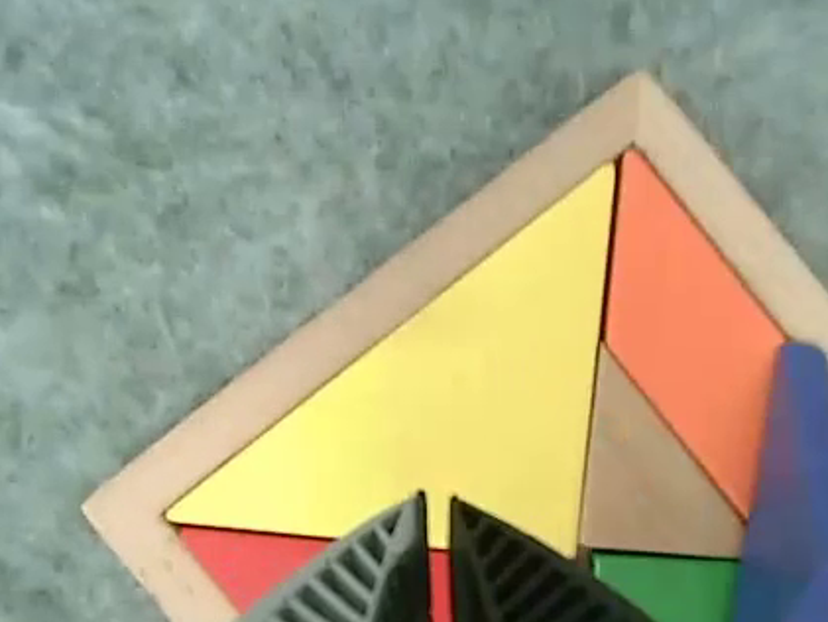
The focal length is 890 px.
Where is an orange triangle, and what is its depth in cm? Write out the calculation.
Pixel: (687, 321)
Edge pixels: (630, 379), (746, 287)
Size in the image = √((746 - 630)² + (379 - 287)²) = 148 px
Real size ≈ 2.4 cm
Distance from the camera = focal length × real size / size in the image = 890 × 2.4 / 148 = 14.4 cm
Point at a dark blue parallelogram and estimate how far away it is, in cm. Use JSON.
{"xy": [795, 530], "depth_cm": 12.4}
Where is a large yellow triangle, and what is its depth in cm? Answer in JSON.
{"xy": [433, 400], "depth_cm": 14.3}
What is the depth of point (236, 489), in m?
0.14
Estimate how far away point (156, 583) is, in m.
0.14
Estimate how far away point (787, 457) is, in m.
0.13
